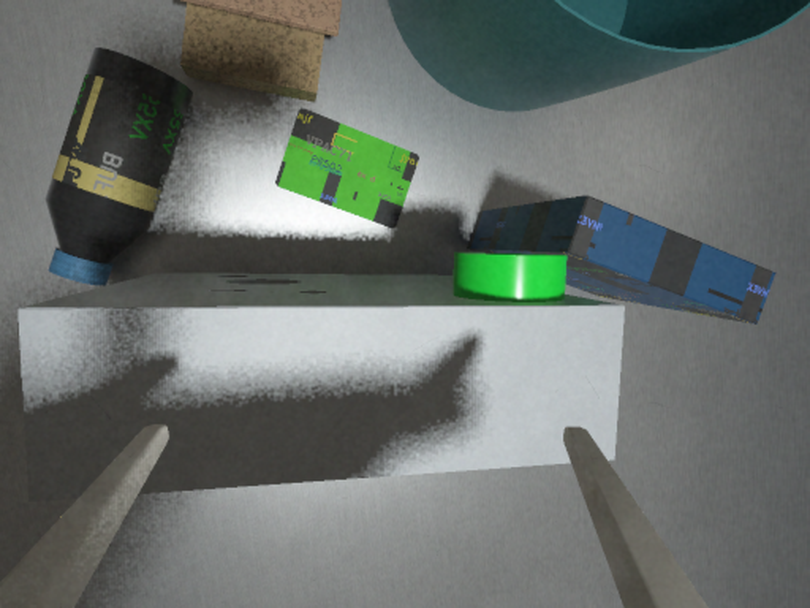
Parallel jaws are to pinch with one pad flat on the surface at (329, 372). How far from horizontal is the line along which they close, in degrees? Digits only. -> 90
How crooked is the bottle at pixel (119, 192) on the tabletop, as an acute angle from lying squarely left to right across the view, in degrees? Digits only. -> 70
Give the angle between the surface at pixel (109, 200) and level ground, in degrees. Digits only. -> 23
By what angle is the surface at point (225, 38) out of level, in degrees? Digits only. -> 0
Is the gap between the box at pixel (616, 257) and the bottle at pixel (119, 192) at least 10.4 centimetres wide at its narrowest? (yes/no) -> yes
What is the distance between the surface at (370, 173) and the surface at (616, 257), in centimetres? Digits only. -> 18.1
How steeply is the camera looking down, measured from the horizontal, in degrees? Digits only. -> 76
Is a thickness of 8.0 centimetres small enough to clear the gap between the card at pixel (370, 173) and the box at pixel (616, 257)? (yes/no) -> no
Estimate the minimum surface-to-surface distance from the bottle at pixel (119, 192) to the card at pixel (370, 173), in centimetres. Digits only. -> 6.2
